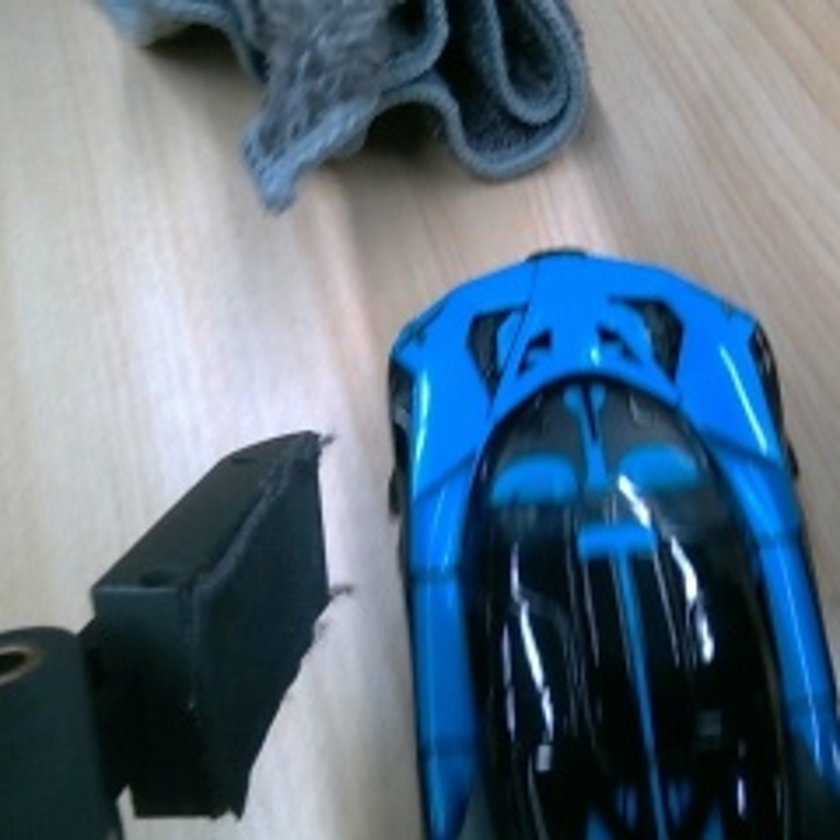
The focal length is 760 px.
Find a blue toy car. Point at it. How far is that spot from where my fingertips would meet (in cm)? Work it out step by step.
Where the fingertips would meet: pixel (584, 464), depth ~ 11.2 cm
Blue toy car: pixel (631, 705), depth ~ 9.9 cm
Forward = object depth - fingertip depth = 9.9 - 11.2 = -1.3 cm
Right of the fingertips ~ 0.5 cm
Down from the fingertips ~ 3.1 cm
Distance = sqrt(forward**2 + right**2 + down**2) = sqrt((-1.3)**2 + 0.5**2 + 3.1**2) = 3.4 cm
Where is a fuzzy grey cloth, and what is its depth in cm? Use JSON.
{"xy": [481, 61], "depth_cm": 16.7}
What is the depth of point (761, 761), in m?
0.098
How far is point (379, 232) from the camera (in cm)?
17.0
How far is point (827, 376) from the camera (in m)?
0.157
